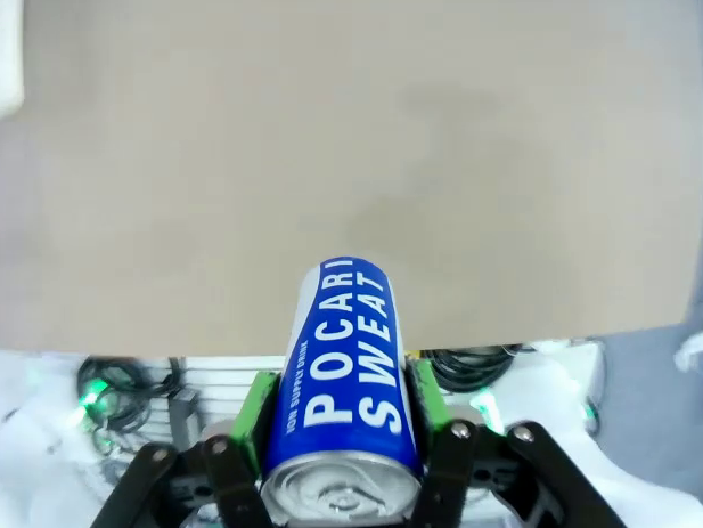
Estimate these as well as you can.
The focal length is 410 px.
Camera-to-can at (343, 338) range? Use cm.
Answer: 14.0cm or so.
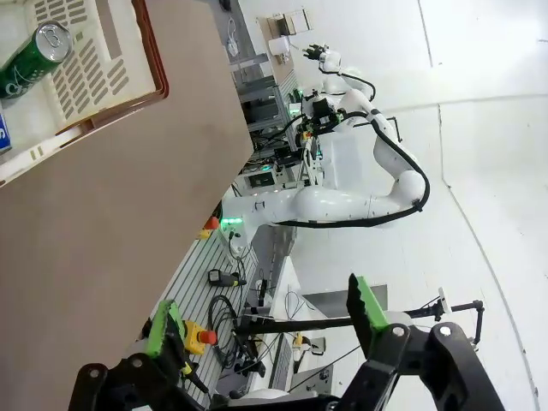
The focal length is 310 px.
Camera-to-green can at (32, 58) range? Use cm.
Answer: 21.0cm or so.
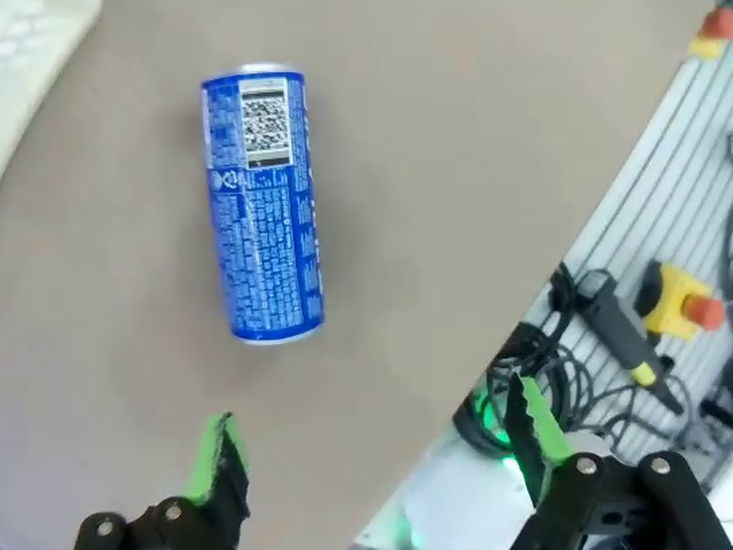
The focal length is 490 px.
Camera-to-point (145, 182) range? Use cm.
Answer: 24.9cm or so.
